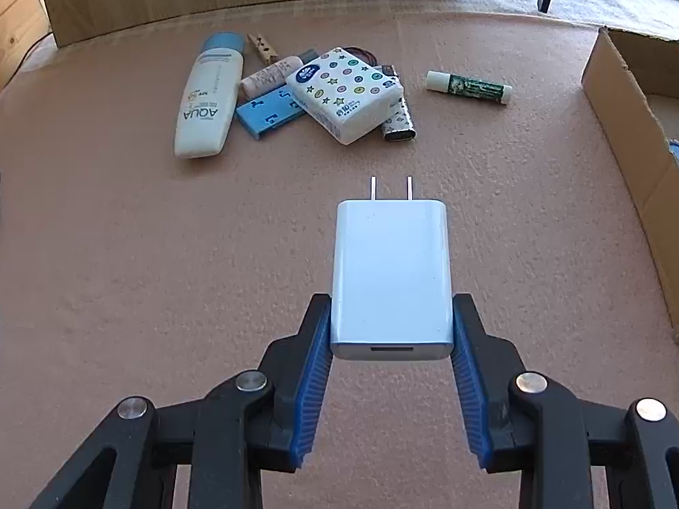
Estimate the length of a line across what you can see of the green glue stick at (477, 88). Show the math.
Real span ≈ 6.9 cm
Edge pixels: (425, 80), (510, 94)
Span in the image = √((510 - 425)² + (94 - 80)²) = 86 px
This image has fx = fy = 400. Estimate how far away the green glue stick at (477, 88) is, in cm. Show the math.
Depth = focal length × real span / span in the image = 400 × 6.9 / 86 = 32.1 cm
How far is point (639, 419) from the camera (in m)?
0.061
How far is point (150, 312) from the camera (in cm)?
20.6
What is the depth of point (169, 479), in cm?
6.2
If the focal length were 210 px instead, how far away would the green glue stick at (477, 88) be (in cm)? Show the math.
Depth = focal length × real span / span in the image = 210 × 6.9 / 86 = 16.8 cm
